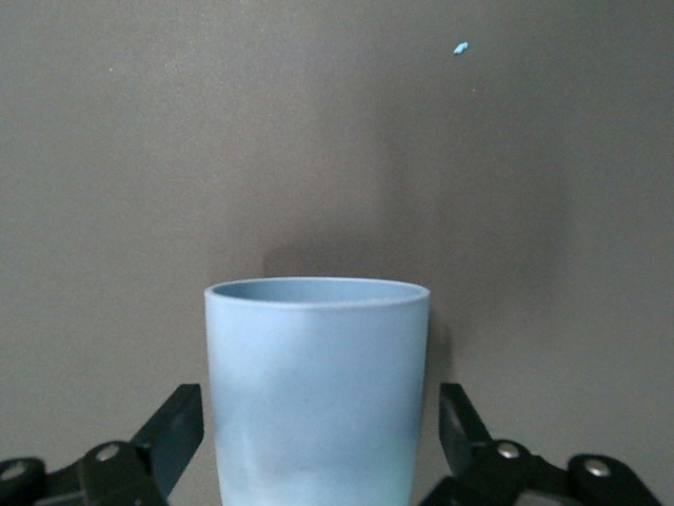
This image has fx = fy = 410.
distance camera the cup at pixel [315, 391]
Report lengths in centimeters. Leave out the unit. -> 11.7
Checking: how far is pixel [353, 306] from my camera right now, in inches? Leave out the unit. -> 4.8
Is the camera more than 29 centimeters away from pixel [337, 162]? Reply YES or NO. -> NO
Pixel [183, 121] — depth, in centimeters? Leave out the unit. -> 19.2
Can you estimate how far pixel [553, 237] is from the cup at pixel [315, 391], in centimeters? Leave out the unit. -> 13.3
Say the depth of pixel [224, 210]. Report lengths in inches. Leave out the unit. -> 7.4
